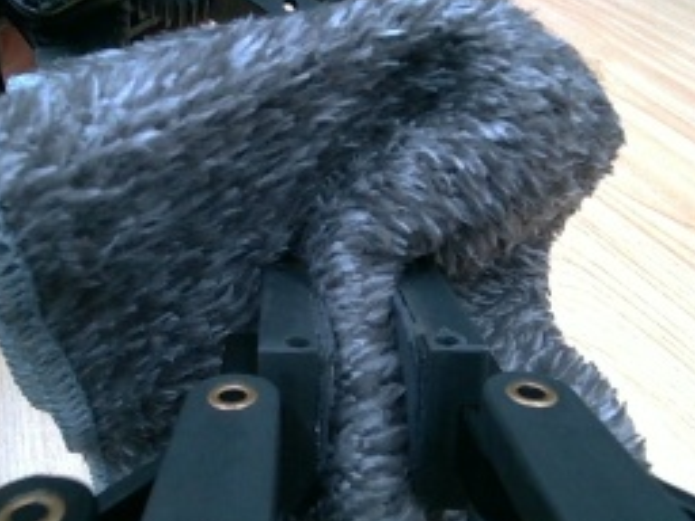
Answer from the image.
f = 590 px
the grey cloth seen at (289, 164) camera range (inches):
3.3
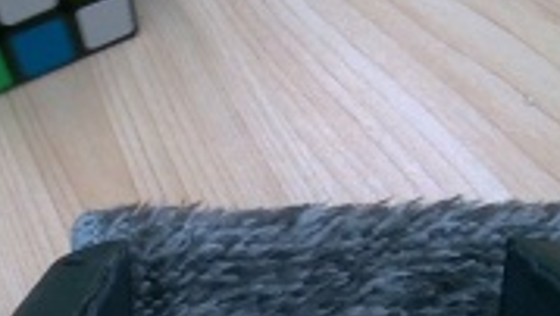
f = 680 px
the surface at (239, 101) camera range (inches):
7.3
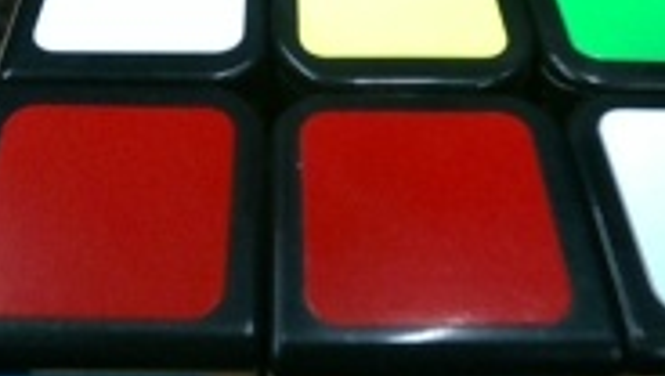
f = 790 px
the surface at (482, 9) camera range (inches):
2.9
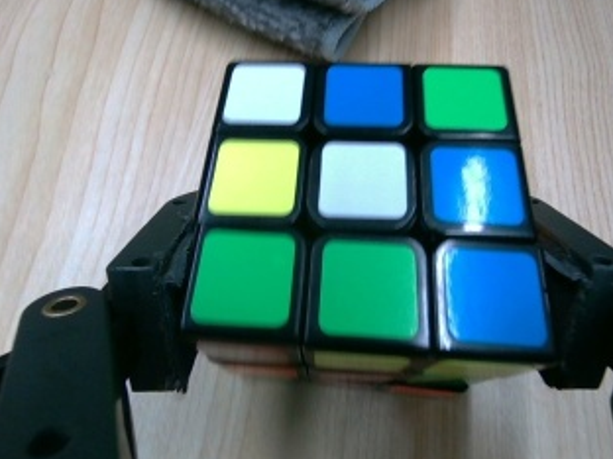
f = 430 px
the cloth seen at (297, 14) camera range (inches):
5.7
